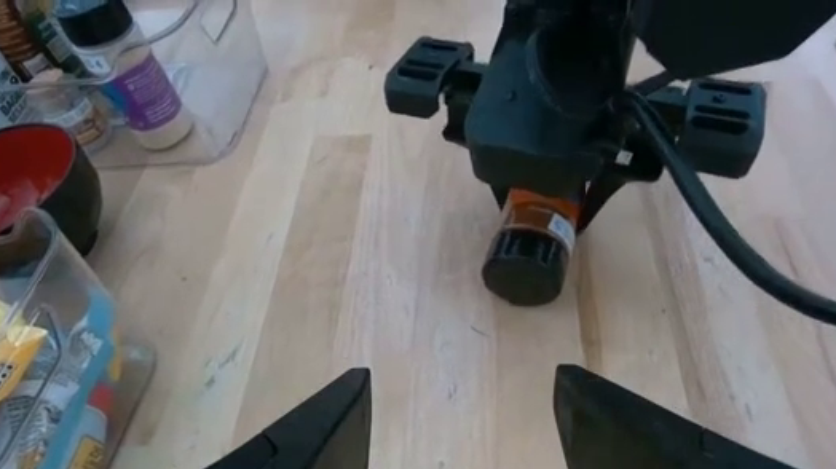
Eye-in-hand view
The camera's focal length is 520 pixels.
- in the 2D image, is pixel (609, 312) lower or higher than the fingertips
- In the 2D image, pixel (609, 312) appears higher than the fingertips.
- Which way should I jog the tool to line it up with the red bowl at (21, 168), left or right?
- From what I can see, left.
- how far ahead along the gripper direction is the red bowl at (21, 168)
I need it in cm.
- 27.3 cm from the fingertips.
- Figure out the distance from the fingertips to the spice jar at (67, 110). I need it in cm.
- Around 44.2 cm to the spice jar at (67, 110).
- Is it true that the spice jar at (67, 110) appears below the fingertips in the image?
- No.
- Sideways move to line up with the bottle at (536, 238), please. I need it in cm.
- My estimate is 5.4 cm to the right.
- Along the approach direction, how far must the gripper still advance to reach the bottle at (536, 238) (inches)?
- Around 6.4 in to go.
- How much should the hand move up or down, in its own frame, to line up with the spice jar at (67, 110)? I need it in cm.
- Shift 5.2 cm up.
